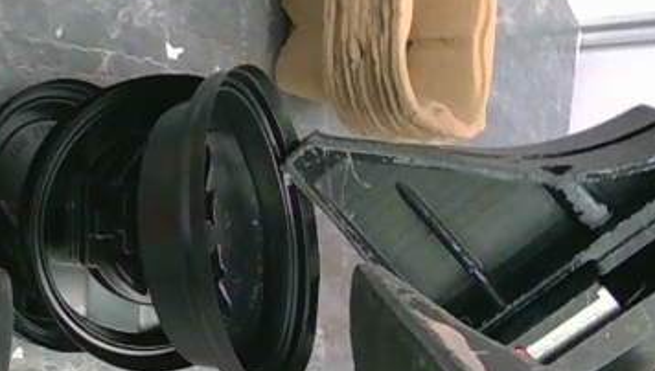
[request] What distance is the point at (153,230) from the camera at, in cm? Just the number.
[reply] 19.4
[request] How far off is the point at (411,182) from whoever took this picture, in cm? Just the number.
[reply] 25.8
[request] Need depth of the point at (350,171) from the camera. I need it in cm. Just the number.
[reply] 25.9
